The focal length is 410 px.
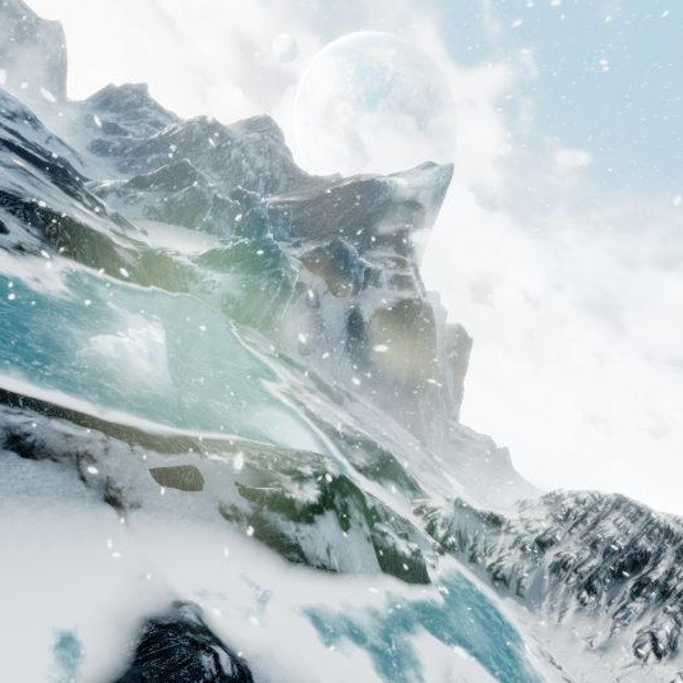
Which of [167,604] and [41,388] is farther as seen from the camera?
[41,388]

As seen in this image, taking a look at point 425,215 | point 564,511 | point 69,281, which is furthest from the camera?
point 425,215

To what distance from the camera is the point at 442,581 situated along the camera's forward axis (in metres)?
9.87

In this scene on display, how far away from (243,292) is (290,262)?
20.0 ft

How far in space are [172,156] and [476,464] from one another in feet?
239

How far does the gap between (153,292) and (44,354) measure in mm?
10820

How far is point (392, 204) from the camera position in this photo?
55746mm

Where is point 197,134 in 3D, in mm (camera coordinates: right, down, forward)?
(-26984, -38970, 77383)

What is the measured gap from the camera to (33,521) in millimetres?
4073

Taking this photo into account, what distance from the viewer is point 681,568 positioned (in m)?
12.1

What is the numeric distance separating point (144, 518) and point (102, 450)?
1.06 m

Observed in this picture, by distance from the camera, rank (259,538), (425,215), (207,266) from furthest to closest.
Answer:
(425,215) → (207,266) → (259,538)

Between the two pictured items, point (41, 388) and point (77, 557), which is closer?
point (77, 557)

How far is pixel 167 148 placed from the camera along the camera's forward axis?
76040mm

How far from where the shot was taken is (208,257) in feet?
90.7

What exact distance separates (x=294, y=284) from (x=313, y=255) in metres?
6.42

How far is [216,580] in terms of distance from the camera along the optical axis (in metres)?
5.11

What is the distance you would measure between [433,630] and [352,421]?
1056 cm

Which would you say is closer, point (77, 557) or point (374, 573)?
point (77, 557)

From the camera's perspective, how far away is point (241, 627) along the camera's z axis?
475 cm

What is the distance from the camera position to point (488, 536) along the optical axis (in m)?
13.0

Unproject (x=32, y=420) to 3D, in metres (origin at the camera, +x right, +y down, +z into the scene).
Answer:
(-3.63, 0.93, 4.92)

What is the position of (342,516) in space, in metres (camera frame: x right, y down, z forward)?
(0.04, 3.33, 7.83)
